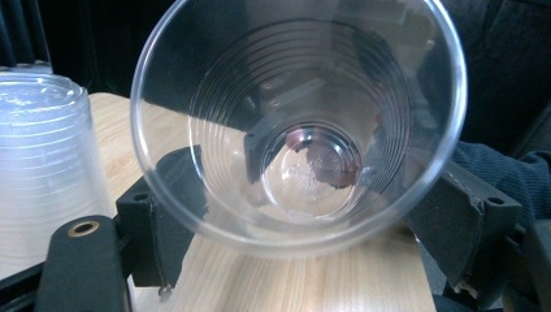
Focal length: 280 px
(1) Identify the one closer to the camera: the held cup at (44, 176) or the spot at pixel (541, 141).
Solution: The held cup at (44, 176), it seems.
